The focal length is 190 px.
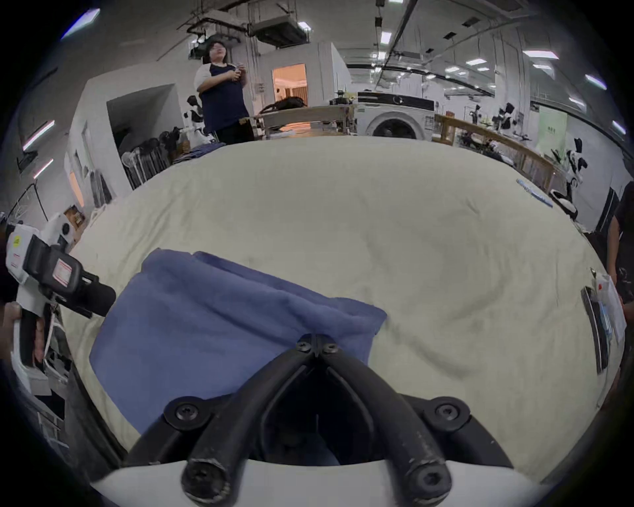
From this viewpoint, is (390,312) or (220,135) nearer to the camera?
(390,312)

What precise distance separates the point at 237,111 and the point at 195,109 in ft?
7.95

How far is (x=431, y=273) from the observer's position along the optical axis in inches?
6.16

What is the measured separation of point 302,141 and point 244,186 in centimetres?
50.4

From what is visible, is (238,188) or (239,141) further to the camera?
(239,141)

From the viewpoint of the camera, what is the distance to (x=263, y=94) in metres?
4.53

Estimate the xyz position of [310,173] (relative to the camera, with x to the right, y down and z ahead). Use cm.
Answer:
(-1.3, -16.3, 35.7)

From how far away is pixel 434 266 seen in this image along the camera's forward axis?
0.16 m

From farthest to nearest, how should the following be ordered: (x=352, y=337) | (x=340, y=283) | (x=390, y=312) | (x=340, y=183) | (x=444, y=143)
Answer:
(x=444, y=143) > (x=340, y=183) > (x=340, y=283) > (x=390, y=312) > (x=352, y=337)

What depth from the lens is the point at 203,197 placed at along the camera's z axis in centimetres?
33.3

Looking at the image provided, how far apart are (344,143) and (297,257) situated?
0.60 metres

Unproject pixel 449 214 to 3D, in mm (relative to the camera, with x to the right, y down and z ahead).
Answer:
(193, -58, 226)

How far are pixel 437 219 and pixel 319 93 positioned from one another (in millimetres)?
6442

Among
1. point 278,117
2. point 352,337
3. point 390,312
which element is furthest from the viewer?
point 278,117

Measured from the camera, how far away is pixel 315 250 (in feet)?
0.62

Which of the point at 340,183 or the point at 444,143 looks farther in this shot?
the point at 444,143

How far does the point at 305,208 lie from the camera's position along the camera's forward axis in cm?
25.1

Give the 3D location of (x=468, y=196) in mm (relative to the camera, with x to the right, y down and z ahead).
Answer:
(291, -110, 272)

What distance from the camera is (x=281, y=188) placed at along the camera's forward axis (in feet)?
1.03

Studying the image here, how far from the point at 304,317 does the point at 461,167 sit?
608 mm

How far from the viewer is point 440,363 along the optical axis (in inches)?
3.96

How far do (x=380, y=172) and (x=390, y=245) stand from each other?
227mm

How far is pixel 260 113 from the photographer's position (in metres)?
1.43
